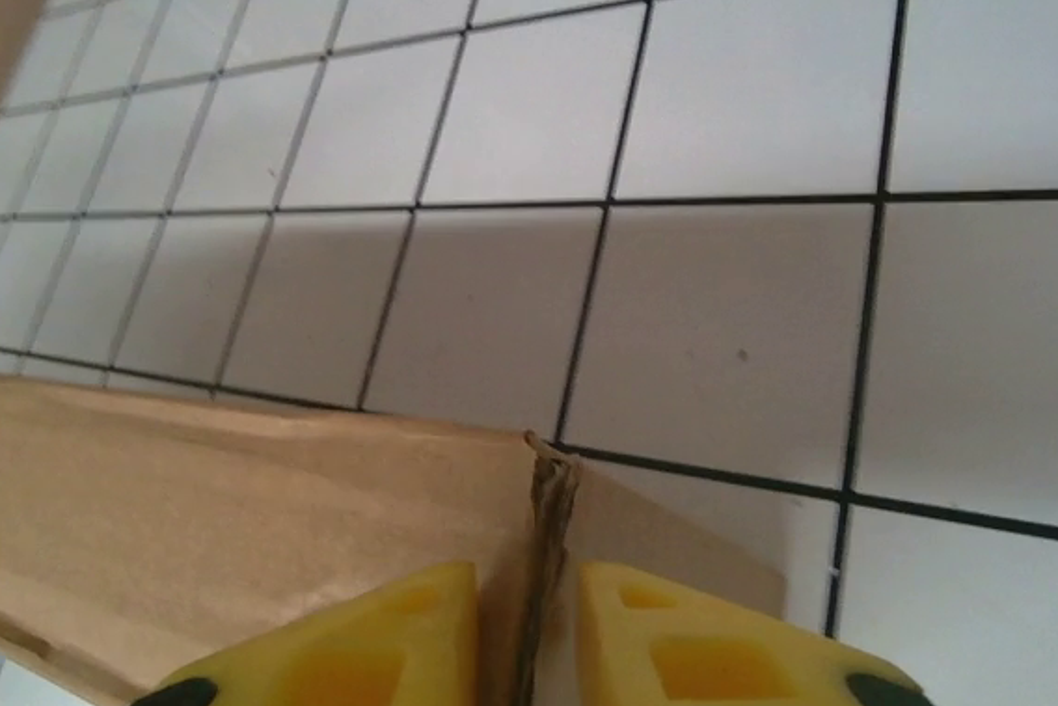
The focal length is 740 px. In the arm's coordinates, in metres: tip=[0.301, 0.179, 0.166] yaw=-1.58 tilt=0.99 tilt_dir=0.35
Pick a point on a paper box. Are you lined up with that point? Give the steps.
Paper box: at (196, 509)
Going straight down, the gripper lands at: (539, 605)
Offset right in the image: about -0.071 m
Offset up in the image: about 0.019 m
Image right, in the arm's axes = (cos(yaw), sin(yaw)) = (cos(-1.58), sin(-1.58)) = (-0.009, -1.000)
Image up, in the arm's axes = (-sin(yaw), cos(yaw)) = (1.000, -0.009)
Move = offset right * image right + offset up * image up = -0.071 * (-0.009, -1.000) + 0.019 * (1.000, -0.009) = (0.020, 0.071) m
Target = tip + move = (0.301, 0.179) + (0.020, 0.071) = (0.321, 0.250) m
Distance to move = sqrt(0.020^2 + 0.071^2) = 0.074 m
Lined up (within 0.02 m)? 0.074 >= 0.02, so no
